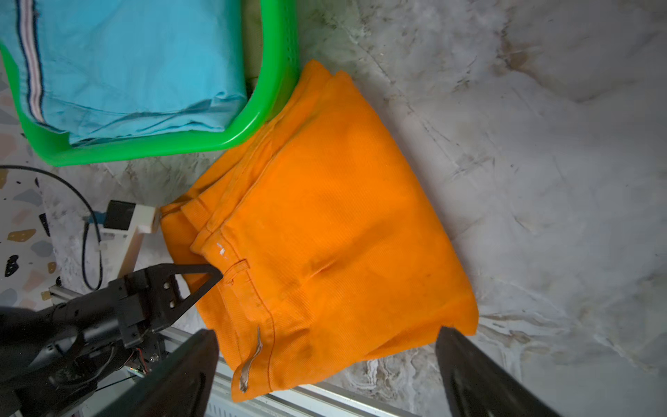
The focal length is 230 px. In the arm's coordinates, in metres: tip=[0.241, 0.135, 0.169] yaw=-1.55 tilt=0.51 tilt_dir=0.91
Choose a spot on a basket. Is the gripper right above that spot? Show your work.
Basket: at (279, 73)
Where the gripper would land: (386, 248)
Offset right in the image ≈ -0.062 m
Offset up in the image ≈ 0.122 m
Image right, in the arm's axes = (cos(yaw), sin(yaw)) = (cos(-1.55), sin(-1.55)) = (0.021, -1.000)
Image up, in the arm's axes = (-sin(yaw), cos(yaw)) = (1.000, 0.021)
Move = offset right × image right + offset up × image up = -0.062 × (0.021, -1.000) + 0.122 × (1.000, 0.021) = (0.121, 0.065) m
New position = tip + move = (0.241, 0.135) + (0.121, 0.065) = (0.362, 0.200) m
Length of the move = √(0.121² + 0.065²) = 0.137 m
Lined up (within 0.02 m)? 0.137 ≥ 0.02, so no
